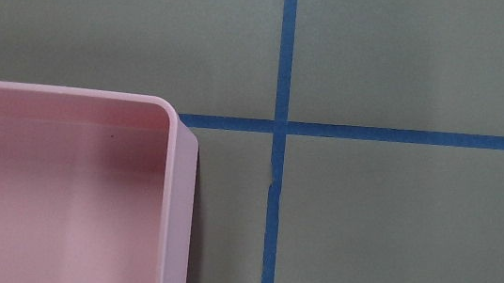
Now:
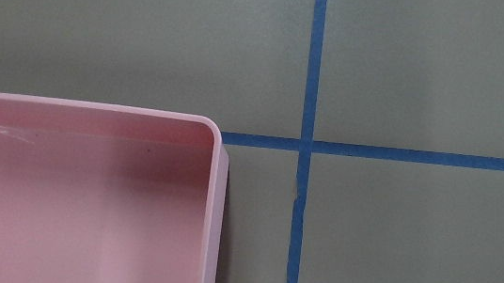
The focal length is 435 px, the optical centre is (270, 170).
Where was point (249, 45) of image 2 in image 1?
[217, 20]
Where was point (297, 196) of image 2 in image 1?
[272, 181]
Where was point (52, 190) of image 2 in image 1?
[10, 181]
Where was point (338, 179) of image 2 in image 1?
[315, 162]
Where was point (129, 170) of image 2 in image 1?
[91, 158]
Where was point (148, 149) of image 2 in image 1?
[111, 135]
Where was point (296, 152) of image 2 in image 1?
[270, 134]
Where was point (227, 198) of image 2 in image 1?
[197, 186]
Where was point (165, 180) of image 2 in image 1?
[131, 167]
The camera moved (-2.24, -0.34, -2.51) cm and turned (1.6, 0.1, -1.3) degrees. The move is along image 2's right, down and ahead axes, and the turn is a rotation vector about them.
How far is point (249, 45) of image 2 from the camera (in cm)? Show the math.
In image 1: (217, 20)
Lens distortion: small
With the camera's turn undone = (217, 20) rotated by (-1.6, -0.1, 1.3) degrees = (220, 32)
Parallax in x = 220 - 249 = -29 px
Pixels from centre = 220 - 270 = -50 px
Depth = (focal length * move right - pixels from centre * move ahead) / parallax = (435 * (-2.24) - (-50) * (-2.51)) / (-29) = (-974.4 - 125.5) / (-29) = -1099.9 / (-29) = 37.9 cm
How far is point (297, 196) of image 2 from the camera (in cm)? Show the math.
In image 1: (272, 181)
Lens distortion: small
With the camera's turn undone = (272, 181) rotated by (-1.6, -0.1, 1.3) degrees = (271, 193)
Parallax in x = 271 - 297 = -26 px
Pixels from centre = 271 - 270 = 1 px
Depth = (focal length * move right - pixels from centre * move ahead) / parallax = (435 * (-2.24) - 1 * (-2.51)) / (-26) = (-974.4 - (-2.51)) / (-26) = -971.89 / (-26) = 37.4 cm
